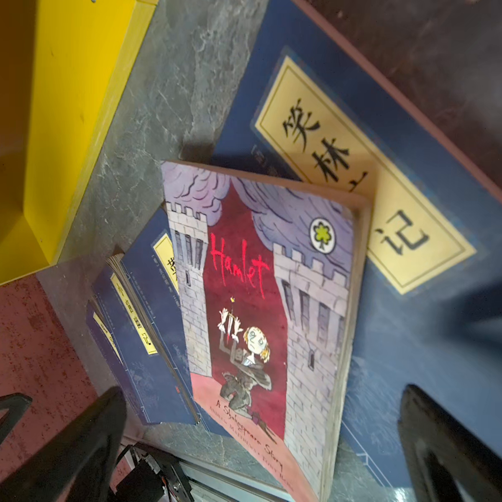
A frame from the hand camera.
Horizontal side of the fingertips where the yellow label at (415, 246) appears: right
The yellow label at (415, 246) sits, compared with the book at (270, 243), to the right in the photo.
